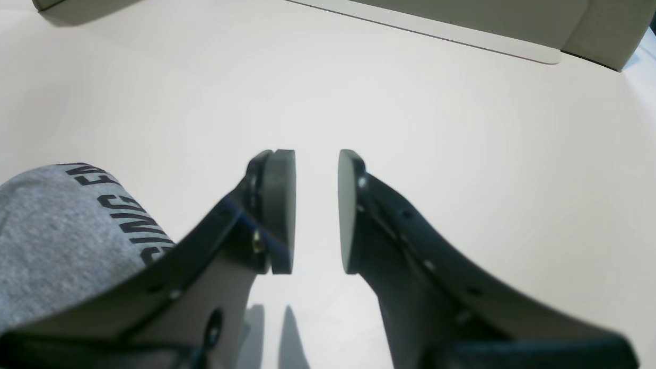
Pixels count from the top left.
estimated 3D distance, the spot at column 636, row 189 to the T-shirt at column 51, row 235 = 0.516 meters.
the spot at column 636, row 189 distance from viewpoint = 0.301 meters.
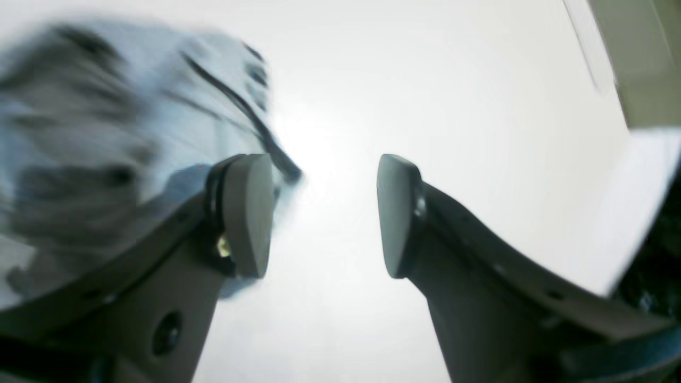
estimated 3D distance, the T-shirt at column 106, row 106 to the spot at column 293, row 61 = 0.142 meters.
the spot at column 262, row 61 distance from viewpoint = 0.240 meters.
